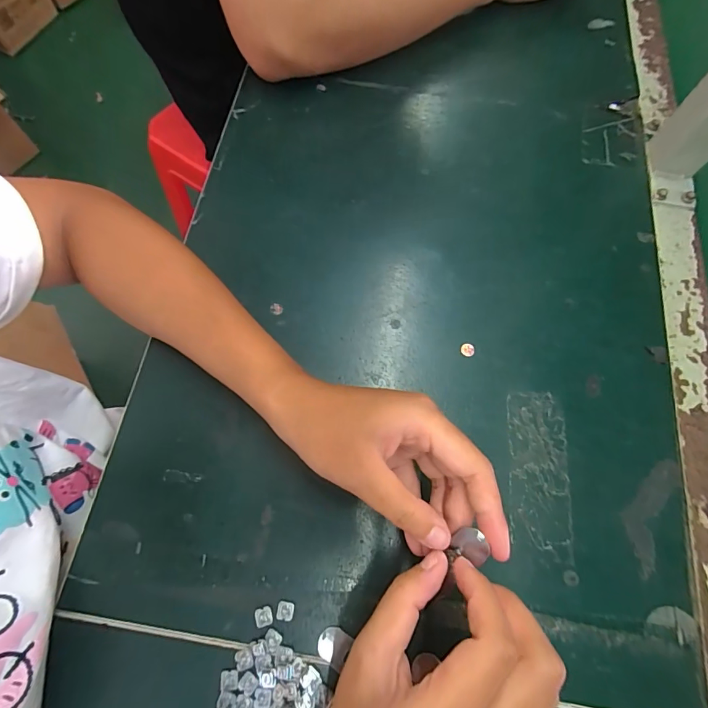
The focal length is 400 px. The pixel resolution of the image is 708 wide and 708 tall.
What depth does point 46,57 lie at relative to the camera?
59.08 inches

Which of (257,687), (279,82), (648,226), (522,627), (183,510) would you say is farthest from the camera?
(279,82)

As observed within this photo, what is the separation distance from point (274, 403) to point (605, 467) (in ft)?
0.776

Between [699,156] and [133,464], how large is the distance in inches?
21.22

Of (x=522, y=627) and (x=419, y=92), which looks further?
(x=419, y=92)

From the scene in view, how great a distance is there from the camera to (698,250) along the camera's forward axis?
1.173 ft

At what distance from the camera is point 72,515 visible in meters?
0.317

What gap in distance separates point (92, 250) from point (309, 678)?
0.302 metres

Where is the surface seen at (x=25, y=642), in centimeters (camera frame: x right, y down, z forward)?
(-17.5, 15.4, 21.3)

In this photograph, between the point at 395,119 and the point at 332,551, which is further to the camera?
the point at 395,119

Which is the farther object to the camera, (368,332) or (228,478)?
(368,332)

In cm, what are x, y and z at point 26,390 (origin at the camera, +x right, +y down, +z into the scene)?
(-25.4, 2.8, 31.0)

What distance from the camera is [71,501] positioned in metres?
0.317

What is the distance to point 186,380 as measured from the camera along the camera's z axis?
0.295m

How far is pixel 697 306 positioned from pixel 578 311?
10.1cm

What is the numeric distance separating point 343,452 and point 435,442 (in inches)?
1.83

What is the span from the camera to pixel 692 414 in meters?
0.300

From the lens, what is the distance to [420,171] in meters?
0.368

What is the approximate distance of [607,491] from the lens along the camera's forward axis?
0.277m

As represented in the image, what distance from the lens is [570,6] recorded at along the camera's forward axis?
46.7 centimetres

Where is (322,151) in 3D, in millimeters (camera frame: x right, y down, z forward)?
(-30, -192, 378)

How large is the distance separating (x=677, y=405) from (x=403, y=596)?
25.9 centimetres

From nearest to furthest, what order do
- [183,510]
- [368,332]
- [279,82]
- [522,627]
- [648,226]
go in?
[522,627] → [183,510] → [368,332] → [648,226] → [279,82]
